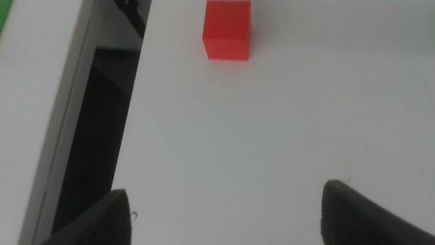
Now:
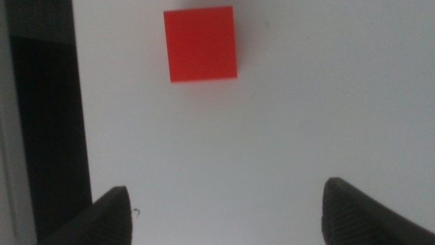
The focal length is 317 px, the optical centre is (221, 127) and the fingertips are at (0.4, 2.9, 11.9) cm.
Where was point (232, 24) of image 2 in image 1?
[249, 15]
